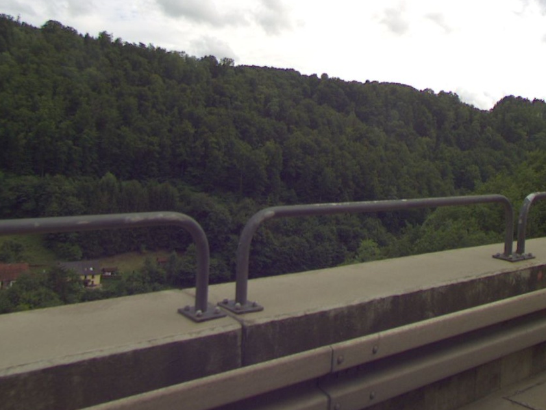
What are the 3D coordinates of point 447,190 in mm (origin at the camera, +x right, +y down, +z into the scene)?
(928, -79, 3428)

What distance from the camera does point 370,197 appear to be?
313cm

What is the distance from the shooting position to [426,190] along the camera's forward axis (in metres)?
3.32

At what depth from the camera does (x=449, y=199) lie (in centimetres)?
352

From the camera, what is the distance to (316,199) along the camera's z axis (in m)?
2.87

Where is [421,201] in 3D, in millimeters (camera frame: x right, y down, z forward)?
(787, -24, 3420)

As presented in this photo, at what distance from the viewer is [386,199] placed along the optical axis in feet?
10.5

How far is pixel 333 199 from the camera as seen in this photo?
9.80 ft

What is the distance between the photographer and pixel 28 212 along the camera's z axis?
6.74 ft

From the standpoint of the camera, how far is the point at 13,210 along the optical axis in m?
1.97

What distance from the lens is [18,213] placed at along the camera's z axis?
2.02 meters

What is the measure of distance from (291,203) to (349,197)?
0.35m

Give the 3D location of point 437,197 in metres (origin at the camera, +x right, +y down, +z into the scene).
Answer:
(0.88, -0.04, 3.45)
